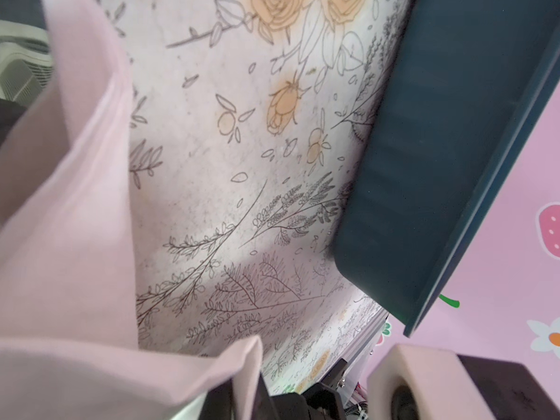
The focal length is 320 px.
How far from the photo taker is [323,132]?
0.518ft

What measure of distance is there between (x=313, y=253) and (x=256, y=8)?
0.150 meters

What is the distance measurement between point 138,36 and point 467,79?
0.479 feet

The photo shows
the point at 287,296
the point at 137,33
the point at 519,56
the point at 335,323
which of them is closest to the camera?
the point at 137,33

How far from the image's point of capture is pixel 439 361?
11.1 centimetres

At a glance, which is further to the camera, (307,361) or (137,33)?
(307,361)

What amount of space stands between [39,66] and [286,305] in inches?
7.41

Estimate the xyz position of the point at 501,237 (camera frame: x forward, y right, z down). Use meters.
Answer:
(0.501, 0.314, 0.036)

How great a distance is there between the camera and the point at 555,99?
1.428 ft

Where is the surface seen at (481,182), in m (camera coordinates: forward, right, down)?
(0.156, 0.089, -0.012)

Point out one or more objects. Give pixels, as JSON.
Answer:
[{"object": "paper napkin", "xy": [46, 345]}]

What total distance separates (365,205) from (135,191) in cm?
14.9

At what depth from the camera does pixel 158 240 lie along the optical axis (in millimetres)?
102

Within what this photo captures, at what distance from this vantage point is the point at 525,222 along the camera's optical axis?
1.578 ft

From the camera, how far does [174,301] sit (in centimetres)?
12.2

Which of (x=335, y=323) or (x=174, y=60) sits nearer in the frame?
(x=174, y=60)

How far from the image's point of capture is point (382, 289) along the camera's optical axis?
0.673 ft

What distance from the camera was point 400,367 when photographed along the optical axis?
0.389 ft
